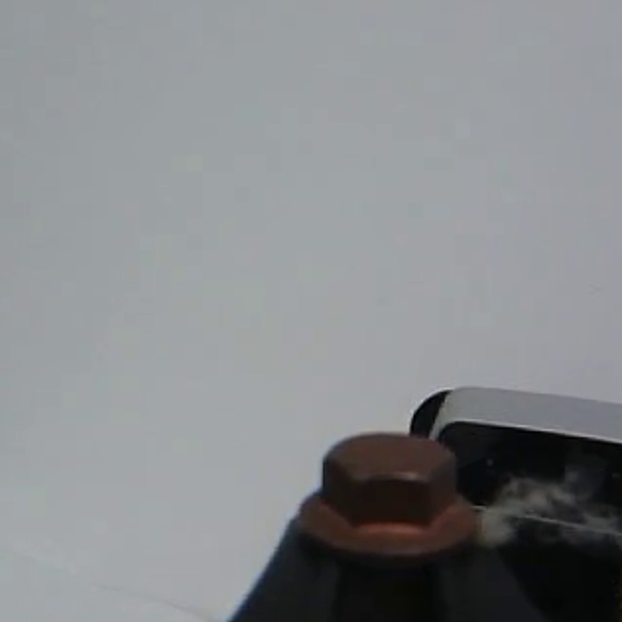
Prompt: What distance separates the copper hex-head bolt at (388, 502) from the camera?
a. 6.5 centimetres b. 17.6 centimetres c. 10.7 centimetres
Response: c.

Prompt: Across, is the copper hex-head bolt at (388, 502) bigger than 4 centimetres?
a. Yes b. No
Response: b.

